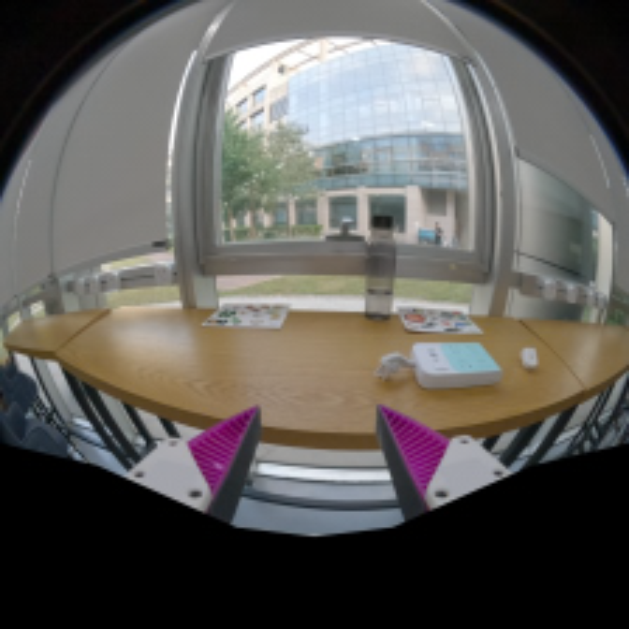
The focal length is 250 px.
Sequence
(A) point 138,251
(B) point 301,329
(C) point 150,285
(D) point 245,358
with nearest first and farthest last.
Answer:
(D) point 245,358, (B) point 301,329, (A) point 138,251, (C) point 150,285

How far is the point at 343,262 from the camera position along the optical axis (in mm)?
667

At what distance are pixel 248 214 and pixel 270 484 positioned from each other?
1.275 meters

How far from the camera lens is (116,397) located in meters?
0.335

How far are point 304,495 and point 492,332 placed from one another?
113.7 centimetres

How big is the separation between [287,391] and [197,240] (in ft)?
1.898

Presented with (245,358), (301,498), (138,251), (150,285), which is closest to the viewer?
(245,358)

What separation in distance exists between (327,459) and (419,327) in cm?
101.7

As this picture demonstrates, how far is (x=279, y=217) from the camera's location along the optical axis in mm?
688

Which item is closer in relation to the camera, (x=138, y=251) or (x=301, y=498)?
(x=138, y=251)

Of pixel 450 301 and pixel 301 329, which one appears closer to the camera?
pixel 301 329

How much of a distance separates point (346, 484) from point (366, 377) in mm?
1059

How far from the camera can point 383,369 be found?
1.187 ft

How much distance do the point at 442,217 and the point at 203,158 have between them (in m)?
0.753

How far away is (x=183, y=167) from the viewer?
1.813 feet

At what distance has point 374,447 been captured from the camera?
276 millimetres

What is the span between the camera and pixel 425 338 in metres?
0.494

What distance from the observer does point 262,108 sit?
55.1cm

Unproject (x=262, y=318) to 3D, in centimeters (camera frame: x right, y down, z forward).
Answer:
(-13.1, 1.2, 60.7)

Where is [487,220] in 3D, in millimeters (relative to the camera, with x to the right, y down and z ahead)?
(509, -276, 552)

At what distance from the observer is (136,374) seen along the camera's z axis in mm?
368

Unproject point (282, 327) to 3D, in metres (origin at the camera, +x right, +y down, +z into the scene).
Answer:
(-0.076, 0.031, 0.566)

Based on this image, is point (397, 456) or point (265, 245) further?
point (265, 245)
